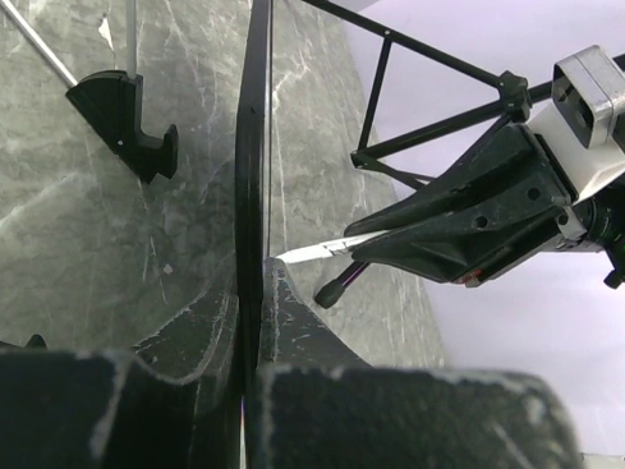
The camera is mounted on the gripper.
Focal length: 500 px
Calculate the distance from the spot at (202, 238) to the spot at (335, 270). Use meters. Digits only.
0.210
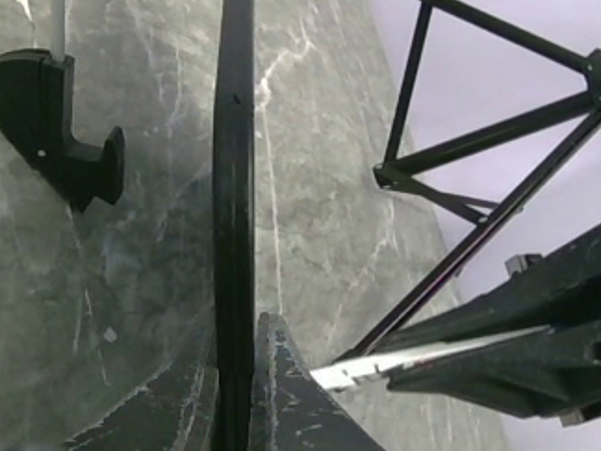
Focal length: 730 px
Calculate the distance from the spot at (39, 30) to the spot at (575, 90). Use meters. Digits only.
0.674
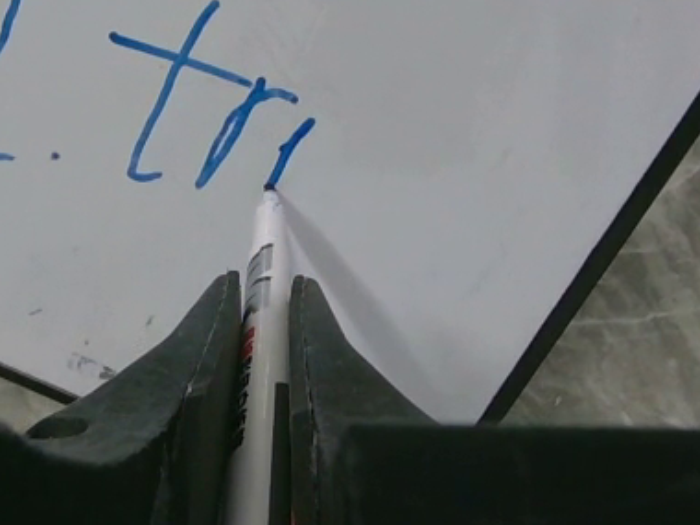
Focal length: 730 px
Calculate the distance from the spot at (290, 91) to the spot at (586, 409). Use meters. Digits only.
0.157
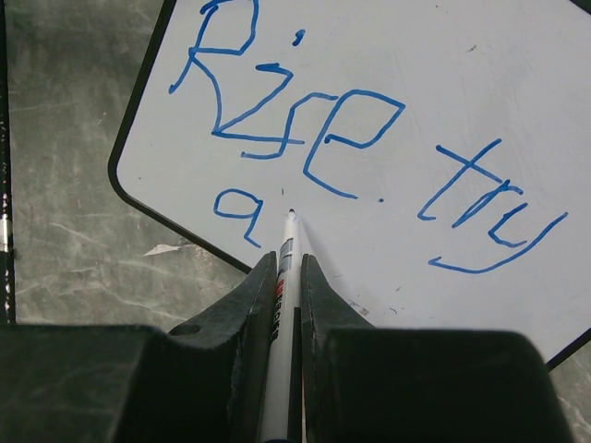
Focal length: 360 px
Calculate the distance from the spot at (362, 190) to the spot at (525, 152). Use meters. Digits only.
0.083
